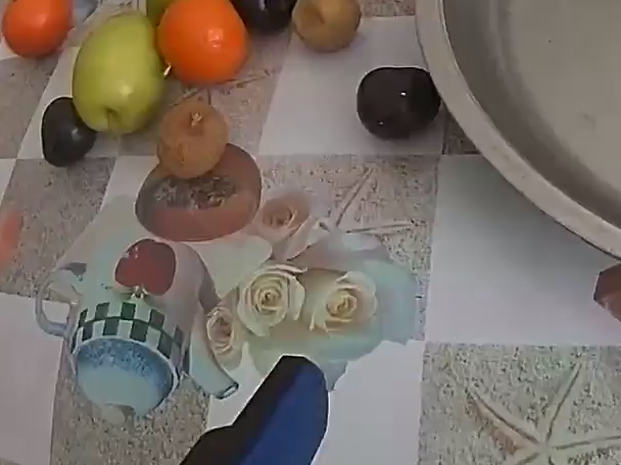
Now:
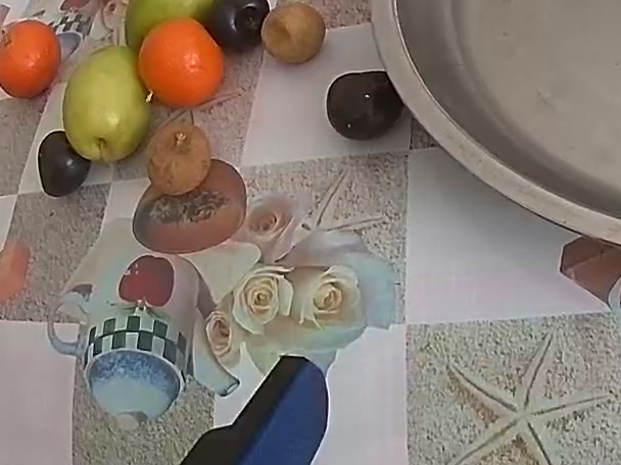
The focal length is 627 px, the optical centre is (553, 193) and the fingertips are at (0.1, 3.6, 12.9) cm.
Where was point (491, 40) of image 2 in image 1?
[537, 47]
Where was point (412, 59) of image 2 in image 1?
[455, 57]
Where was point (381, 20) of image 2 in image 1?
[425, 13]
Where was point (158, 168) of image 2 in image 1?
[168, 147]
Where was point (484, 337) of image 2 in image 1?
[509, 361]
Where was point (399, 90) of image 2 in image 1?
[440, 87]
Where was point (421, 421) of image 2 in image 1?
[433, 446]
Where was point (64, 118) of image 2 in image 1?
[73, 84]
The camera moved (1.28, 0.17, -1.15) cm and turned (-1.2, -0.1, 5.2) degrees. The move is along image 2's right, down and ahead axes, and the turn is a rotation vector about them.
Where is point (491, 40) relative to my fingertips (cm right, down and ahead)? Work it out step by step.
Match in image 1: (537, 47)
Lens distortion: small
Without the rotation = (537, 47) rotated by (1.2, 0.1, -5.2) degrees = (524, 35)
Parallax in x = 524 − 491 = 33 px
Pixels from centre = 524 − 553 = -29 px
Depth = (focal length × move right − pixels from centre × move ahead) / parallax = (627 × 1.28 − (-29) × (-1.15)) / 33 = (802.56 − 33.35) / 33 = 769.21 / 33 = 23.3 cm
Right of the camera ≈ -2.4 cm
Down from the camera ≈ -5.9 cm
From the fingertips = (right, down, depth) − fingertips = (-2.4, -5.9, 23.3) − (0.1, 3.6, 12.9) = (-2.5, -9.5, 10.4) cm
Between the fingers? no
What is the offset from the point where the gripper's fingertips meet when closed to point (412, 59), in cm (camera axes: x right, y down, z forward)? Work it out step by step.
Match in image 1: (455, 57)
Lens distortion: too large to triangulate
Depth by eye ≈ 19.1 cm
Right of the camera ≈ -4.5 cm
Down from the camera ≈ -4.2 cm
From the fingertips = (right, down, depth) − fingertips = (-4.5, -4.2, 19.1) − (0.1, 3.6, 12.9) = (-4.6, -7.8, 6.2) cm
Between the fingers? no
